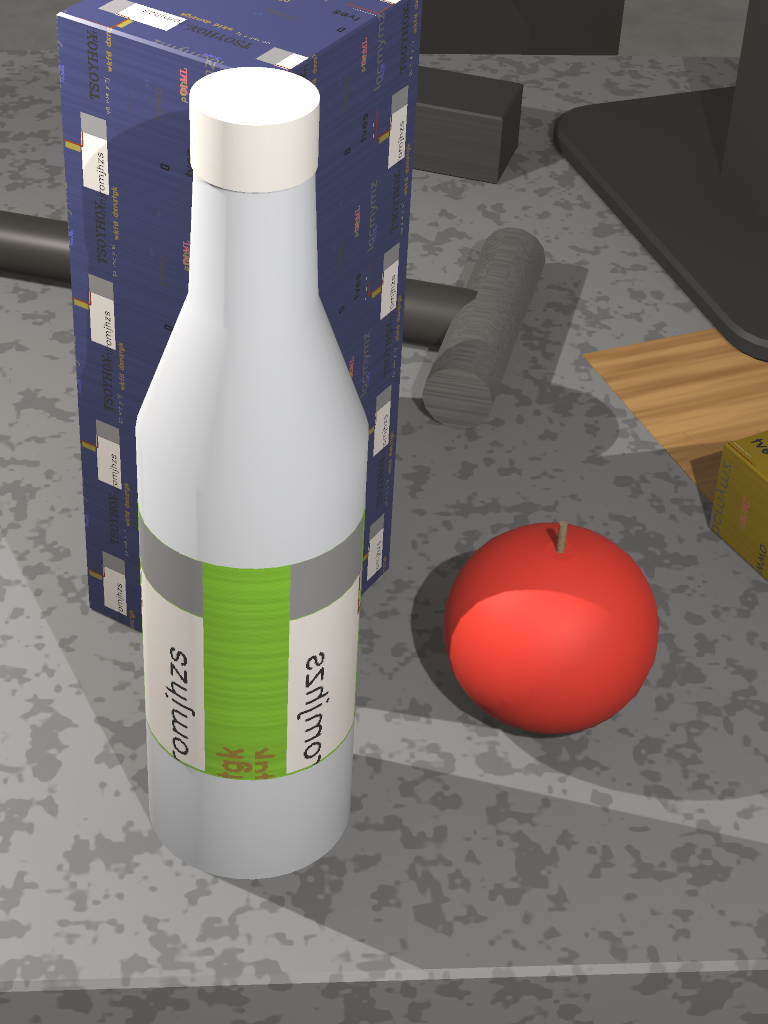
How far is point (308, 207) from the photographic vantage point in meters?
0.48

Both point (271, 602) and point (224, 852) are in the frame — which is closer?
point (271, 602)

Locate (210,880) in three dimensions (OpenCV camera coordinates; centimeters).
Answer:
(-5.0, 10.6, 58.6)

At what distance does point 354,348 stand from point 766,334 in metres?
0.25

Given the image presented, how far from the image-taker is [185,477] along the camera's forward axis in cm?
50.6

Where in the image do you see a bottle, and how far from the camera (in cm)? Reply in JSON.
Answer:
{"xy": [251, 506], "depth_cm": 50.5}

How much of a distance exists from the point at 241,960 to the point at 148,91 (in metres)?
0.24

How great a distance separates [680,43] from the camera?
108.16 inches

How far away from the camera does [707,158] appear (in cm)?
93.1

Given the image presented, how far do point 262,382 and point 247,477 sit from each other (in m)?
0.02

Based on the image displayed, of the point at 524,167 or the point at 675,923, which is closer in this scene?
the point at 675,923

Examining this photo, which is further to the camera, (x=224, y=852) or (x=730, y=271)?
(x=730, y=271)

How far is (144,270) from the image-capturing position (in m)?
0.58

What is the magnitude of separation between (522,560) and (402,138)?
0.13 m

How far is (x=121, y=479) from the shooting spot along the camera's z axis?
635mm

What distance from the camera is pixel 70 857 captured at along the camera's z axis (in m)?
0.59

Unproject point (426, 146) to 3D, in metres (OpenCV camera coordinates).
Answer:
(0.019, -0.165, 0.922)

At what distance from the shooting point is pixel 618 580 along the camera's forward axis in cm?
61.3
